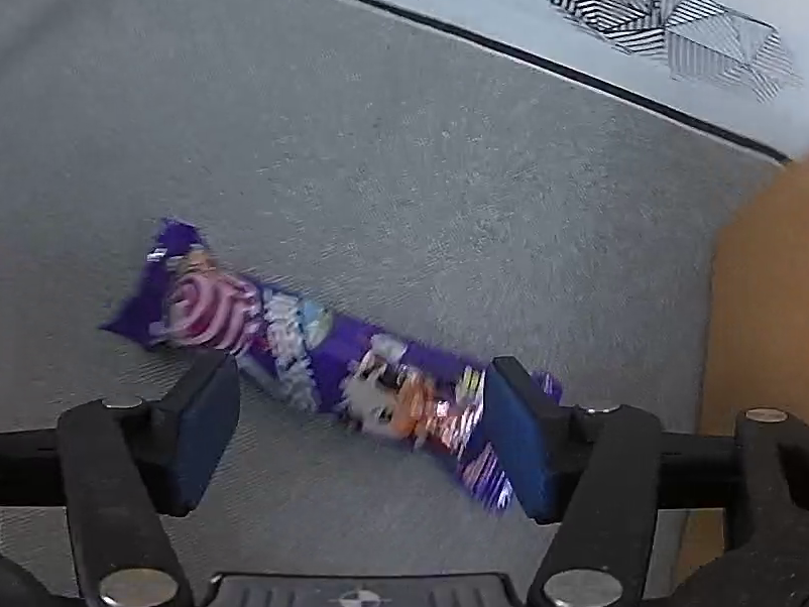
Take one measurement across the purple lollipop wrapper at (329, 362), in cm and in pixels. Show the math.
Physical size: about 2.5 cm
Opposite edges: (307, 412), (351, 317)
Apparent size = sqrt((351 - 307)^2 + (412 - 317)^2) = 105 px
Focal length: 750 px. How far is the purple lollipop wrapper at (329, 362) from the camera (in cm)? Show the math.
Depth = focal length * physical size / apparent size = 750 * 2.5 / 105 = 17.9 cm
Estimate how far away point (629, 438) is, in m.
0.08
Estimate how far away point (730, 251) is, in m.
0.20
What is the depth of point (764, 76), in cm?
25.8
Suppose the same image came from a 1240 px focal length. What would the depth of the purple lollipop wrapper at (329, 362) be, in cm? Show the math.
Depth = focal length * physical size / apparent size = 1240 * 2.5 / 105 = 29.5 cm
